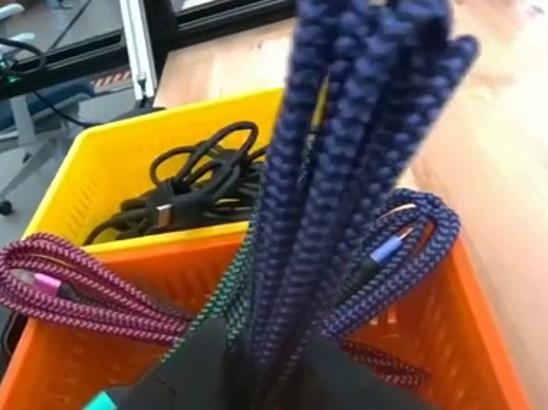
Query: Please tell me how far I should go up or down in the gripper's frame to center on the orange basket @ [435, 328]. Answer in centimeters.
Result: down 2.2cm
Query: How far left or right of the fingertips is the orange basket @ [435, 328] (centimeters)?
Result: right 6.6cm
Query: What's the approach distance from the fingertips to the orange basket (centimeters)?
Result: about 4.3cm
